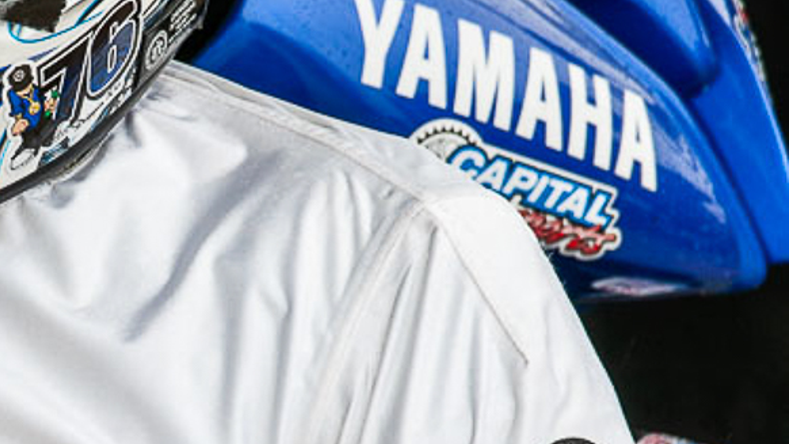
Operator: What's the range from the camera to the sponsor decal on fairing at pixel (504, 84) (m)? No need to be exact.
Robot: about 1.53 m
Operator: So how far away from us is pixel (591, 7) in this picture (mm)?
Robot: about 1601 mm
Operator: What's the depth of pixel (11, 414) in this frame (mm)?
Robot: about 1355 mm
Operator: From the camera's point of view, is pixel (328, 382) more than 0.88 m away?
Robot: yep
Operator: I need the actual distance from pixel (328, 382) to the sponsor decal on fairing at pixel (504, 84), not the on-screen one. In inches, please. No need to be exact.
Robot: about 10 in
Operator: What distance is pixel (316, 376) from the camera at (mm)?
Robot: about 1325 mm
